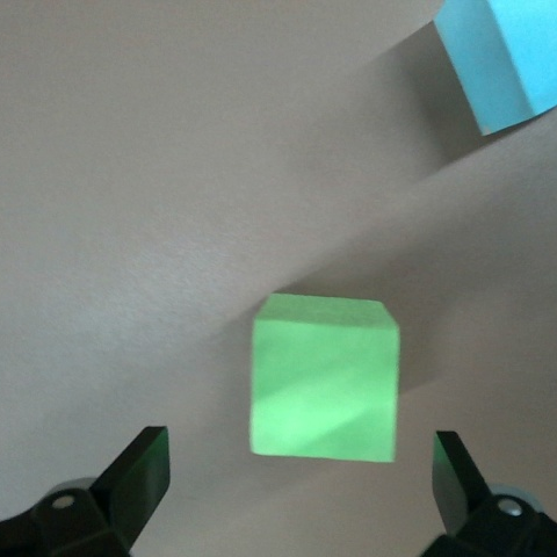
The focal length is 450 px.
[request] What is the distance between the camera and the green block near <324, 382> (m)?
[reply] 0.186 m.
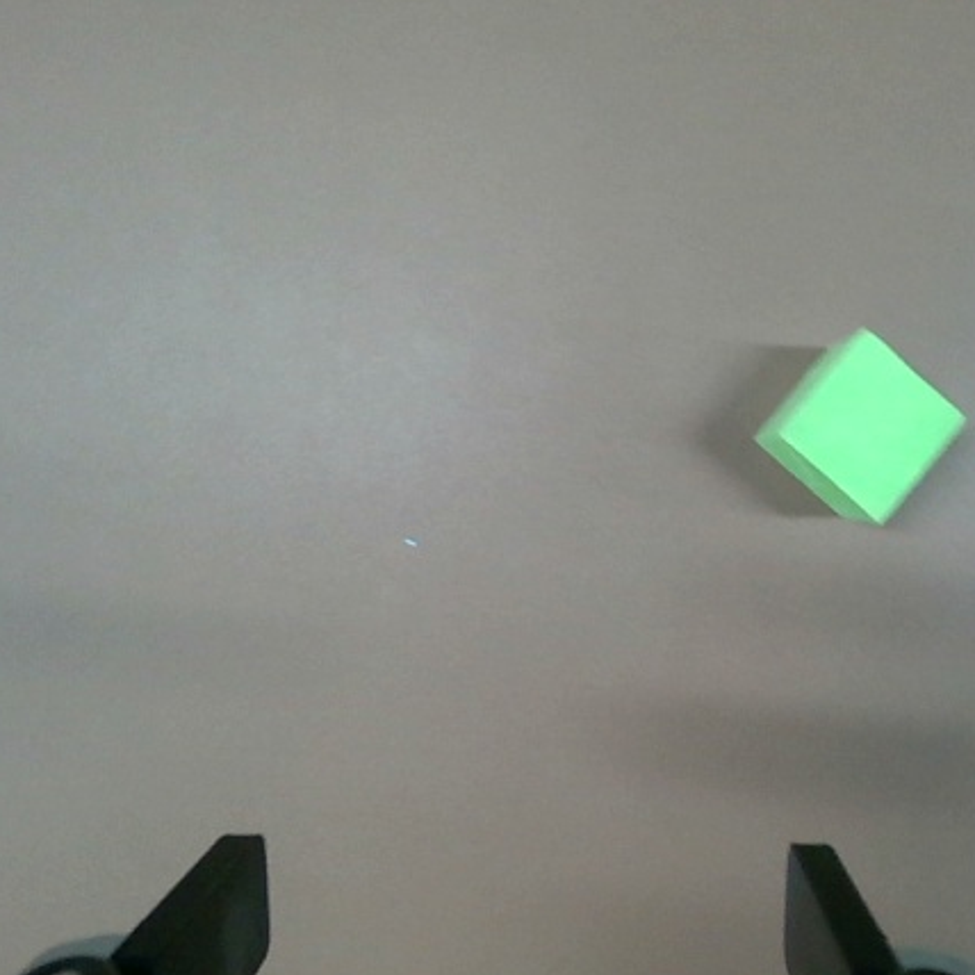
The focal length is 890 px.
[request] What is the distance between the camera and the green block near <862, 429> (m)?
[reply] 0.382 m.
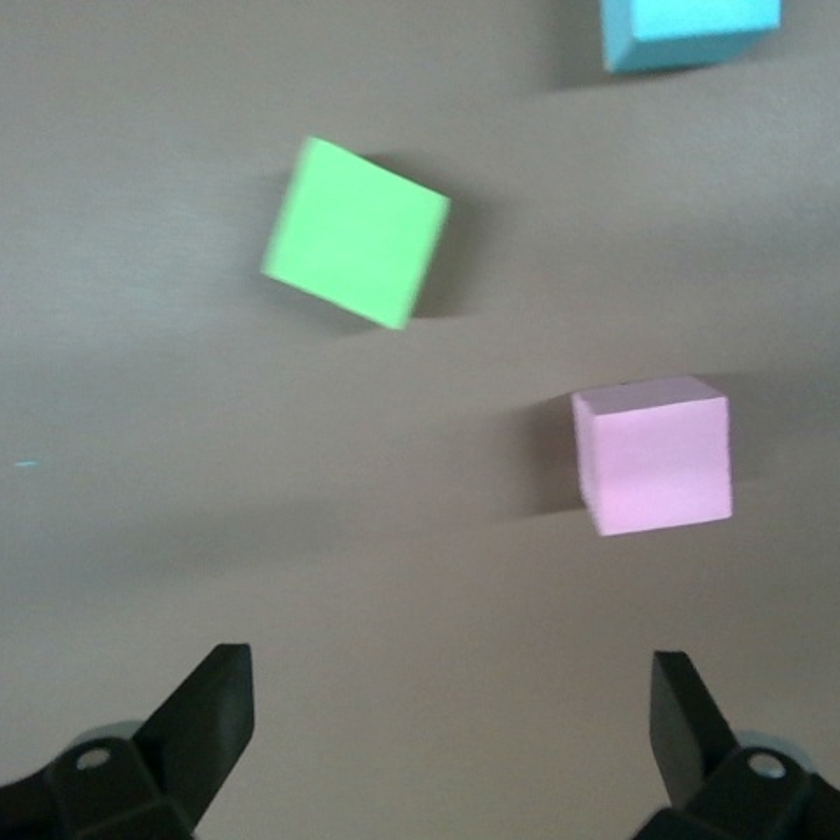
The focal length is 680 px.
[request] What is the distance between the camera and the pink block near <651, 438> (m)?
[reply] 0.310 m.
